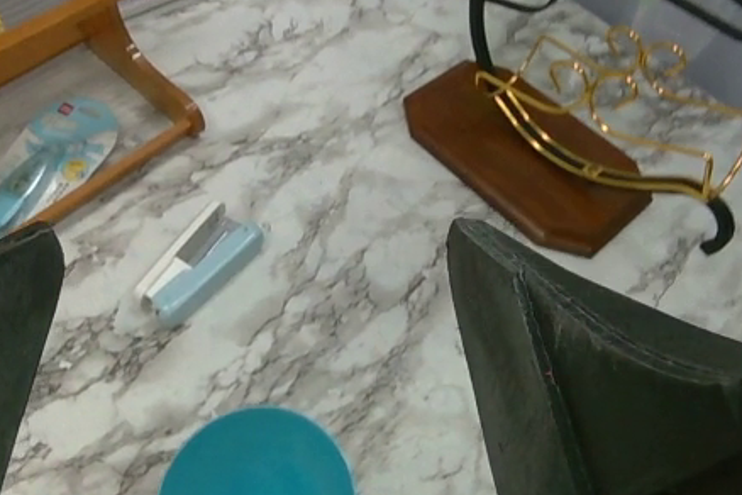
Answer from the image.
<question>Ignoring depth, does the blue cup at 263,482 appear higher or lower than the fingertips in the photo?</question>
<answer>In the photo, the blue cup at 263,482 appears lower than the fingertips.</answer>
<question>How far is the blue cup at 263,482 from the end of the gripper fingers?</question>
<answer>That's about 0.226 meters.</answer>
